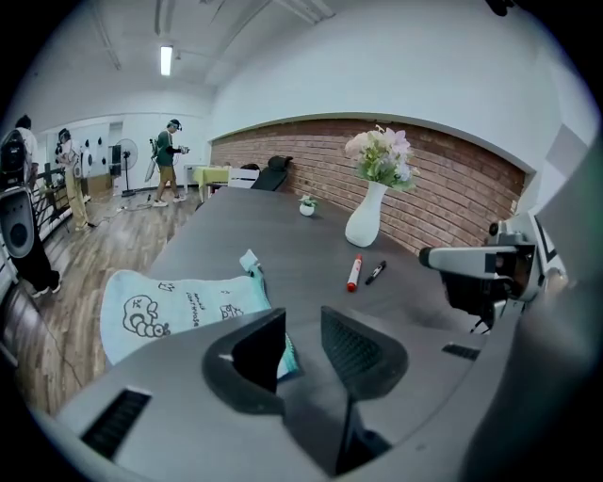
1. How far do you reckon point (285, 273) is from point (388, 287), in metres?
0.23 m
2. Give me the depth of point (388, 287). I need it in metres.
0.28 m
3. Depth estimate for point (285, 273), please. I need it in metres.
0.26 m
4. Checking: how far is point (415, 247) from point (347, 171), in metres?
0.72 m
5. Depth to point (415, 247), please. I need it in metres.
0.76 m
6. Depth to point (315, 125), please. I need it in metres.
1.09 m
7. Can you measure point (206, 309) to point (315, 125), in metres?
1.49 m
